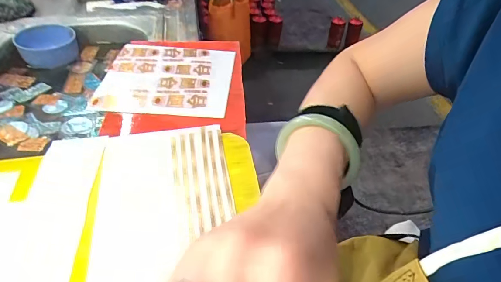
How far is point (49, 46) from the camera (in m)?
0.67
